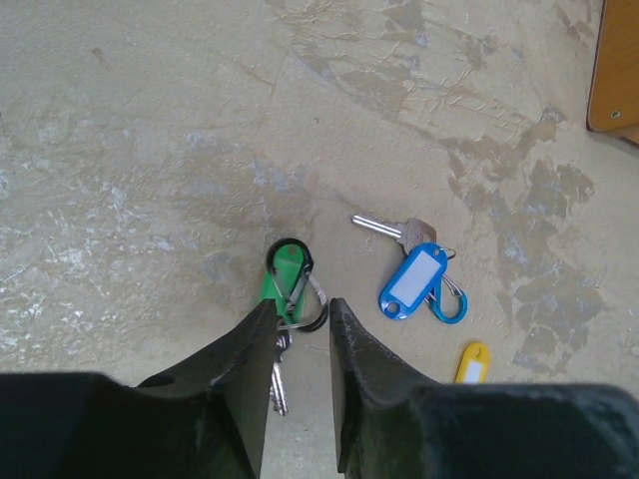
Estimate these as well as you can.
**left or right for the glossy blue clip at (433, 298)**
Right.

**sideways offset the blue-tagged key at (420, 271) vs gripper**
Right: 6.2 cm.

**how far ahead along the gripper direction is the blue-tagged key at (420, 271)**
5.1 cm.

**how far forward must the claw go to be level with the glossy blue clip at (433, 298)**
4.5 cm.

